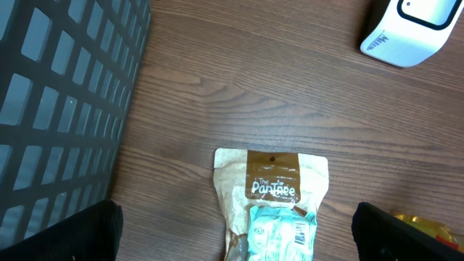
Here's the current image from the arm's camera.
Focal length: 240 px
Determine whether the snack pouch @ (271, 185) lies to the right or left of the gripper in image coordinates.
Right.

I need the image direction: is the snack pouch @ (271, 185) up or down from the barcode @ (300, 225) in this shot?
Up.

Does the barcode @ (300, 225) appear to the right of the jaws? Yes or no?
Yes.

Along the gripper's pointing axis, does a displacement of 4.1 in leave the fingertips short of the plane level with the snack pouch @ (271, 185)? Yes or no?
Yes.

